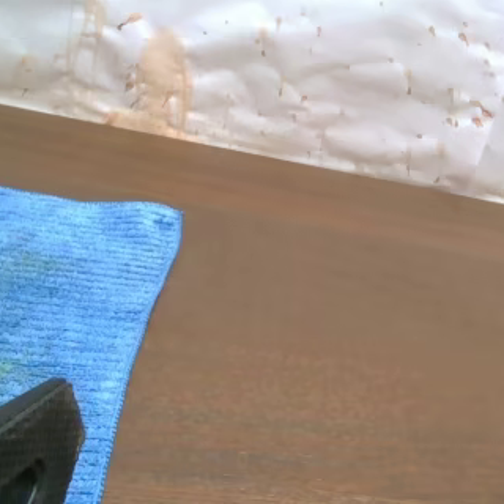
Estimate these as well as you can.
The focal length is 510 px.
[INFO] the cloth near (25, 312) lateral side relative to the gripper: left
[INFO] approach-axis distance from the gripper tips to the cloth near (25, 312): 17.3 centimeters
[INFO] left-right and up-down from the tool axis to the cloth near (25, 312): left: 19.0 centimeters, down: 11.6 centimeters
